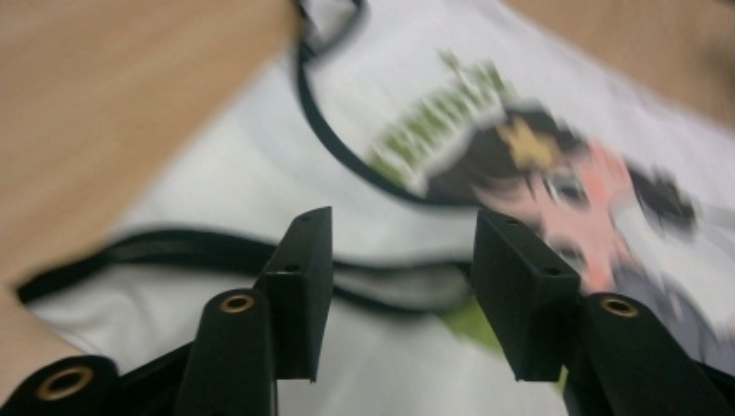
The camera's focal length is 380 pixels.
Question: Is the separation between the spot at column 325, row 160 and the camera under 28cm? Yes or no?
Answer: Yes.

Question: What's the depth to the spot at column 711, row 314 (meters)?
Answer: That's 0.180m.

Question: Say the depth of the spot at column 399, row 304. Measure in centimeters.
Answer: It's about 16.0cm away.

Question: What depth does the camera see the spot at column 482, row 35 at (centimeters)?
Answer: Estimated at 28.4cm.

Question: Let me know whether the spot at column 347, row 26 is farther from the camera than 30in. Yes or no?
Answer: No.

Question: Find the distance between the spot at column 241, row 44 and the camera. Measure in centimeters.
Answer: It's roughly 24.6cm from the lens.

